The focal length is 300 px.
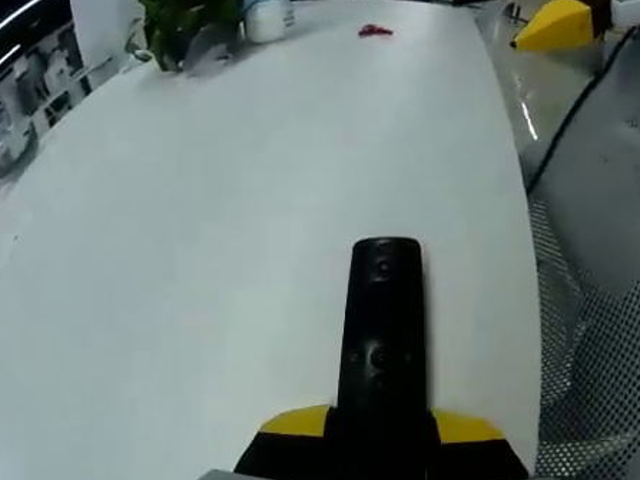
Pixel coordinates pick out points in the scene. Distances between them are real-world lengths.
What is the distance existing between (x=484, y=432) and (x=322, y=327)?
9.5 cm

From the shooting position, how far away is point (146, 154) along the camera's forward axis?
11.77 inches

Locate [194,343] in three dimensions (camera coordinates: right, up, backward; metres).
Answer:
(-0.074, -0.056, -0.154)

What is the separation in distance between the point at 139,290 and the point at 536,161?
32.5 cm

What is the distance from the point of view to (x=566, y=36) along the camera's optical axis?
0.096 meters

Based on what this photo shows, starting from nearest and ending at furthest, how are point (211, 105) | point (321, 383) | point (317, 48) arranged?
point (321, 383) → point (211, 105) → point (317, 48)

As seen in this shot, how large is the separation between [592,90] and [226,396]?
33.3 centimetres

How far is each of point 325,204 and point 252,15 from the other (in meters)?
0.529

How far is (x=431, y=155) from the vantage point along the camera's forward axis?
0.229m

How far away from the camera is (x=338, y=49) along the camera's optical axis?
443 millimetres

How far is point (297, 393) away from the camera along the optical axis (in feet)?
0.431

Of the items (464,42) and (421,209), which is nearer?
(421,209)

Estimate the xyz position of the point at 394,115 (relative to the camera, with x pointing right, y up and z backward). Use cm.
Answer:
(6.9, 12.5, -27.6)

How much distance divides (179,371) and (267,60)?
474 mm

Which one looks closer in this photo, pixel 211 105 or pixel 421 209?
pixel 421 209

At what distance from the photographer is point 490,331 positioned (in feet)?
0.437

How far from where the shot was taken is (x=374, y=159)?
0.761 ft

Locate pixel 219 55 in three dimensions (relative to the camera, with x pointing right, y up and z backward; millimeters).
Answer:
(-200, 332, -458)

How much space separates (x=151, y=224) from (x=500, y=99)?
1.313ft

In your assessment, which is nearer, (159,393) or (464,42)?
(159,393)

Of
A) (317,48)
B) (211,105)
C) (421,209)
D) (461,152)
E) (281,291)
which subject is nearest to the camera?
(281,291)

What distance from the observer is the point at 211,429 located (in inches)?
4.86

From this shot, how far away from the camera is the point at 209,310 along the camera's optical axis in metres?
0.166
